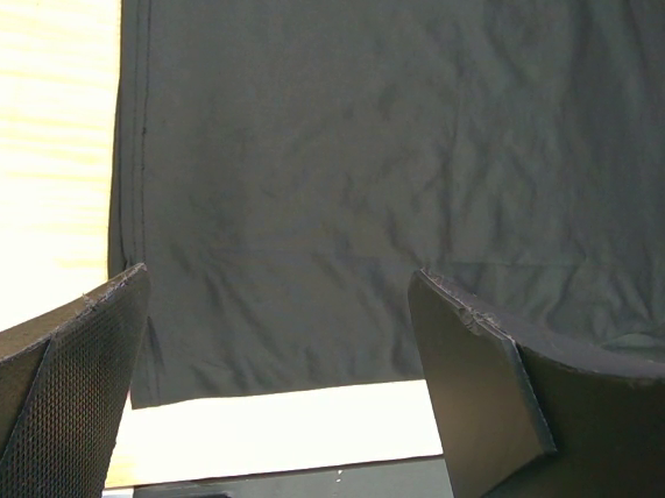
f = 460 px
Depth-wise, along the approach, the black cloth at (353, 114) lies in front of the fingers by 21 centimeters.
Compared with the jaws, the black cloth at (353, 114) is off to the right.
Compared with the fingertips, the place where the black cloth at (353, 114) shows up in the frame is higher.
